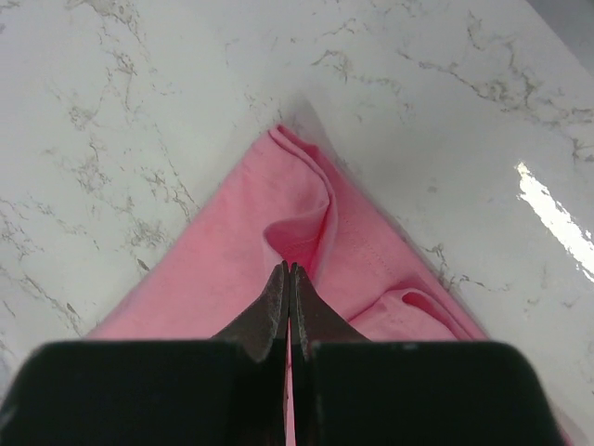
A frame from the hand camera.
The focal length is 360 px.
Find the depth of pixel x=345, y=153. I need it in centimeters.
18.7
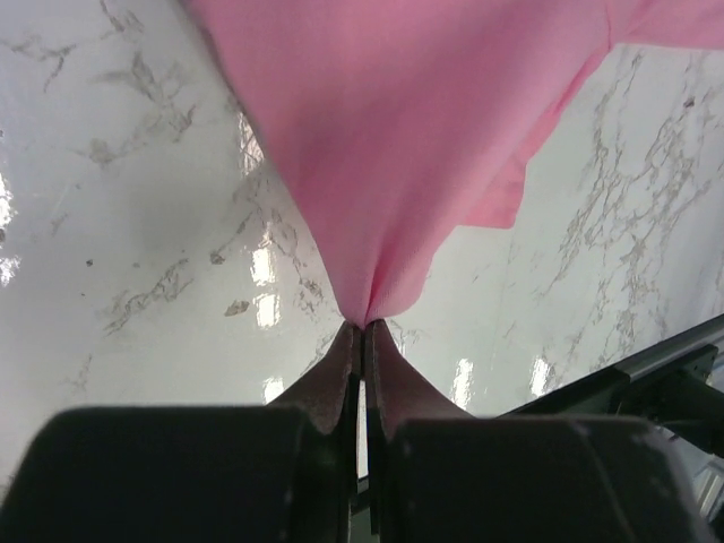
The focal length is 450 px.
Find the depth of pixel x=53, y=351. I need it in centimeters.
16.2
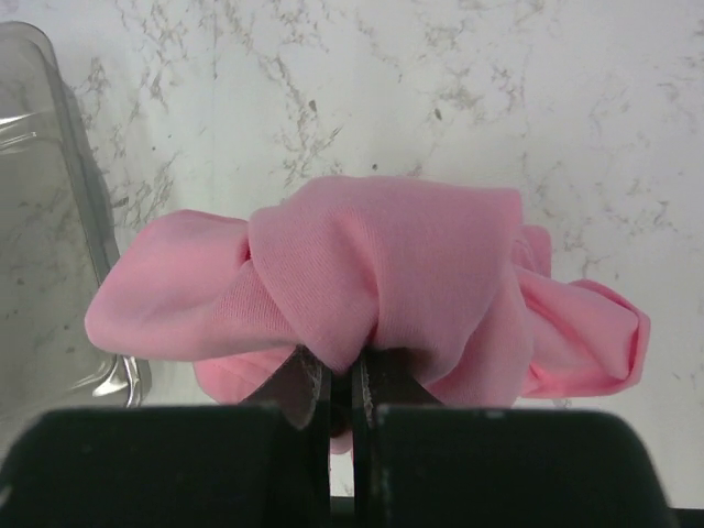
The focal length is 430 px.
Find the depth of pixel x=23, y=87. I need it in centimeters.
52.0
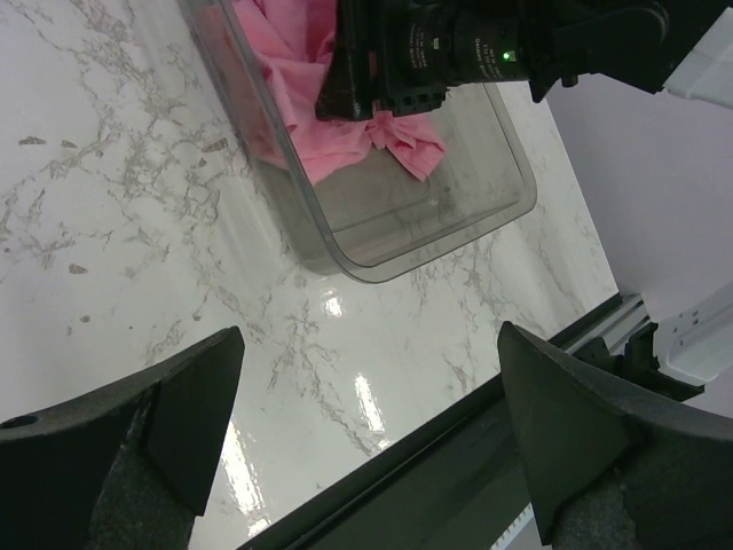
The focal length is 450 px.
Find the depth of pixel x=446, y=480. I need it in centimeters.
43.6
